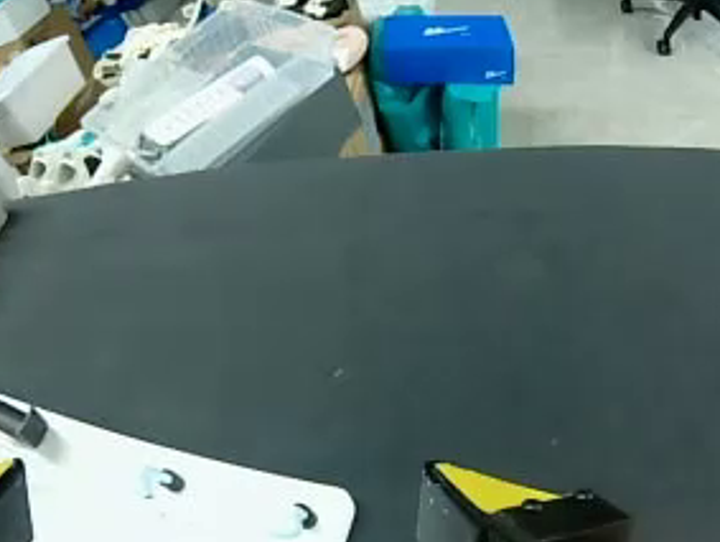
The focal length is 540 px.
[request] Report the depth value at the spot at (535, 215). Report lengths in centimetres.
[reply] I'd say 35.7 cm.
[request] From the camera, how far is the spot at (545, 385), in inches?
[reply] 10.9 in.
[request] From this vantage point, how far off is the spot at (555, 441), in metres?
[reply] It's about 0.255 m away.
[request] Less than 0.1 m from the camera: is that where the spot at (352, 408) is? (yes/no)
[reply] No
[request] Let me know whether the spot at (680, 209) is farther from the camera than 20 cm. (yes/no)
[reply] Yes
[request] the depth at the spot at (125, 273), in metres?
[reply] Roughly 0.411 m.
